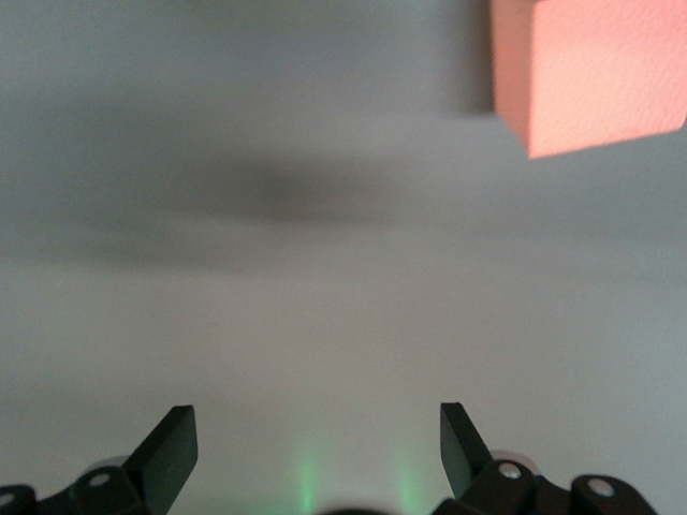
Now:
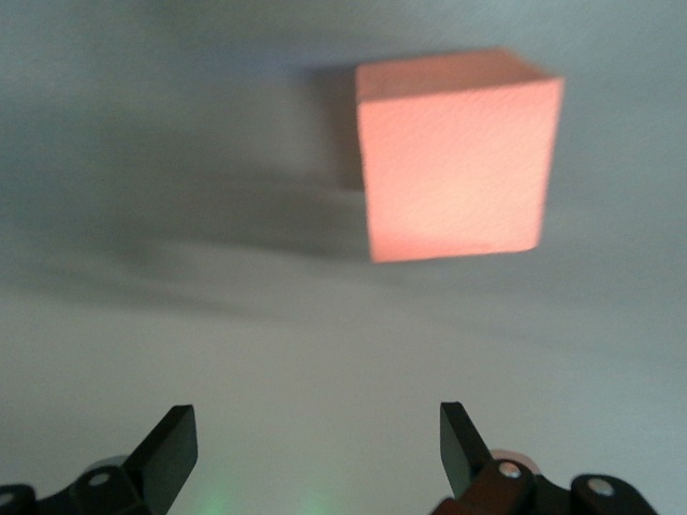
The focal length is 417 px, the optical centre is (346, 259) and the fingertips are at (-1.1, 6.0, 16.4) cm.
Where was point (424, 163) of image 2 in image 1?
[590, 52]
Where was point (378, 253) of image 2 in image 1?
[536, 148]
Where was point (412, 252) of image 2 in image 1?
[569, 142]
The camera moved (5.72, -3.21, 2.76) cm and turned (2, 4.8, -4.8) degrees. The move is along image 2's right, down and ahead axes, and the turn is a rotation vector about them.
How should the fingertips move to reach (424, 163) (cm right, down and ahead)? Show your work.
Match in image 1: (590, 52)
Lens distortion: small
Without the rotation = (590, 52) rotated by (-2, -4.8, 4.8) degrees = (557, 97)
Parallax in x = 557 - 424 = 133 px
Pixels from centre = 557 - 346 = 211 px
Depth = (focal length * move right - pixels from centre * move ahead) / parallax = (417 * 5.72 - 211 * 2.76) / 133 = (2385.24 - 582.36) / 133 = 1802.88 / 133 = 13.6 cm
Right of the camera = (x - centre x) * depth / focal length = (424 - 346) * 13.6 / 417 = 2.5 cm
Down from the camera = (y - centre y) * depth / focal length = (163 - 259) * 13.6 / 417 = -3.1 cm
Offset = (right, down, depth) - fingertips = (2.5, -3.1, 13.6) - (-1.1, 6.0, 16.4) = (3.6, -9.1, -2.8) cm
Between the fingers? no
